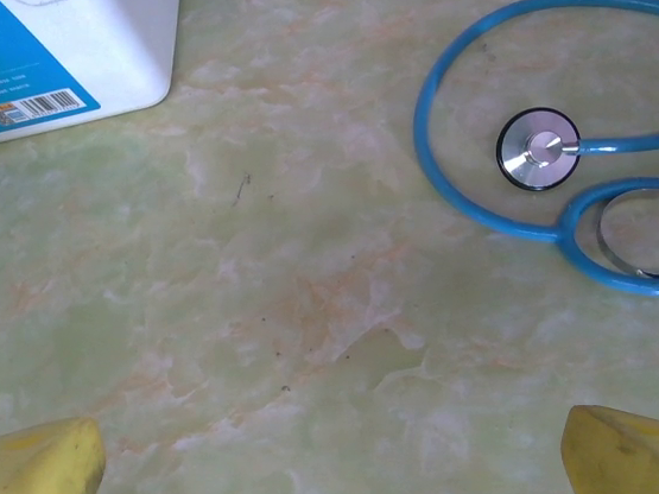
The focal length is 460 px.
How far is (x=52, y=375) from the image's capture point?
276mm

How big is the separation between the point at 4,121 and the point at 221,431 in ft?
0.95

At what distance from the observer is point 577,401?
0.712 ft

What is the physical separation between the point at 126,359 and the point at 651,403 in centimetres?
27.6

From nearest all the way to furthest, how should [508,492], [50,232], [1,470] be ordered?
1. [1,470]
2. [508,492]
3. [50,232]

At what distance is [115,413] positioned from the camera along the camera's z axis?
25.8 cm

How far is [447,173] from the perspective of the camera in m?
0.28

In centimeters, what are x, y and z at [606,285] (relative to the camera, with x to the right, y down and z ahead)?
(14.2, 2.0, 23.7)

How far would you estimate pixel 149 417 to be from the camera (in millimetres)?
254

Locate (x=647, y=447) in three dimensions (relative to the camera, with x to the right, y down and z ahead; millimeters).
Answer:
(49, 31, 71)

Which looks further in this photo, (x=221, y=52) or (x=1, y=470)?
(x=221, y=52)

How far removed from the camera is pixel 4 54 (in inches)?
11.42

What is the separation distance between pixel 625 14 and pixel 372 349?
0.28 meters

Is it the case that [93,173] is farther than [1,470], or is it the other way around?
[93,173]

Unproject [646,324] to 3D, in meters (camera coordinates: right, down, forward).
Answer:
(0.155, 0.038, 0.226)

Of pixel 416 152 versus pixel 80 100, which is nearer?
pixel 416 152

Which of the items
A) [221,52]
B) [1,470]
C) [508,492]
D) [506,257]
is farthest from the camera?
[221,52]

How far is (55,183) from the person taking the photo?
345 millimetres

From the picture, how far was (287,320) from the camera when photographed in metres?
0.26

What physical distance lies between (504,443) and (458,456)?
0.02 meters

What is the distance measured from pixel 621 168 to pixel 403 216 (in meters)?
0.12

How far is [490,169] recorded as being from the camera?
0.914 feet

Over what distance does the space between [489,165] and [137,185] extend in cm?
23.9
